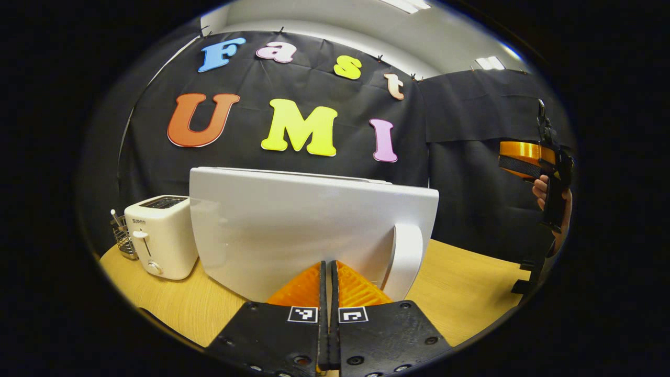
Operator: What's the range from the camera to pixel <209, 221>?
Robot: ~169 mm.
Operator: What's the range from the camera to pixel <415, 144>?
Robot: ~943 mm.
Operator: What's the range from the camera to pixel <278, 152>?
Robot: ~643 mm.
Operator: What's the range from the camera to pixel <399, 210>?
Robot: ~140 mm.
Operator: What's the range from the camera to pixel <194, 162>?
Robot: ~459 mm.
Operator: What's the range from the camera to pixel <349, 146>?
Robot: ~787 mm.
